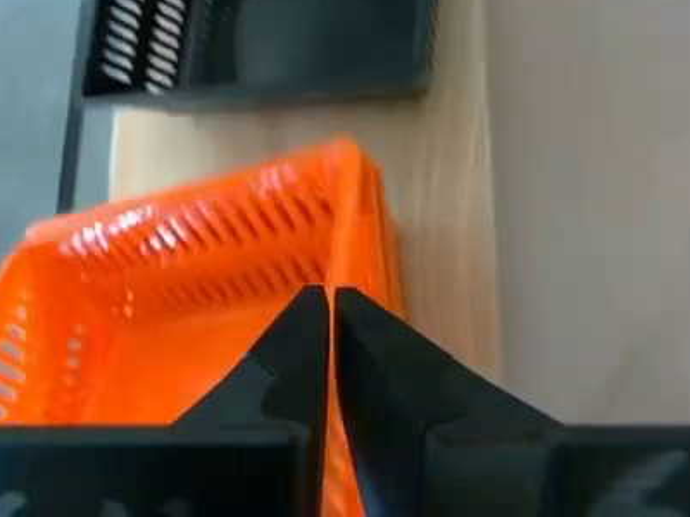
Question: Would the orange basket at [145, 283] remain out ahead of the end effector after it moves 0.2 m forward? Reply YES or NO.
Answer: NO

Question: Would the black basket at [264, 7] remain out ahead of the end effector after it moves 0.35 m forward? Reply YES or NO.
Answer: NO

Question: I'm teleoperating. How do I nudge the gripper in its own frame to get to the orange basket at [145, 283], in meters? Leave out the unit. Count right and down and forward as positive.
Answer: [-0.067, 0.054, 0.115]

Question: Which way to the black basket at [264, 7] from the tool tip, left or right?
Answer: left

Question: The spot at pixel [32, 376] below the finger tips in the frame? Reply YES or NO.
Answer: YES

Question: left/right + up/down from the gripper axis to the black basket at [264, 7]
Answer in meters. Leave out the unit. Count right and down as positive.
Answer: [-0.019, -0.056]

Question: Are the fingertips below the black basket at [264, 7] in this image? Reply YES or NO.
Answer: YES

